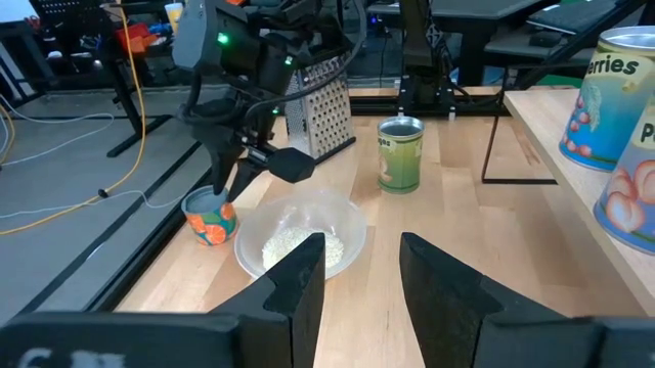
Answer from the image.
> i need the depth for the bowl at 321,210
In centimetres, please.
45.3 centimetres
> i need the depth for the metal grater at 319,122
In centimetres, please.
57.8 centimetres
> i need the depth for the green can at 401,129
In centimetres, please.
49.2 centimetres
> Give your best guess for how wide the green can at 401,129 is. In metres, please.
0.060 metres
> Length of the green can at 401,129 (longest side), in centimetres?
11.4 centimetres
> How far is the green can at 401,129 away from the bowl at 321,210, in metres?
0.170 metres
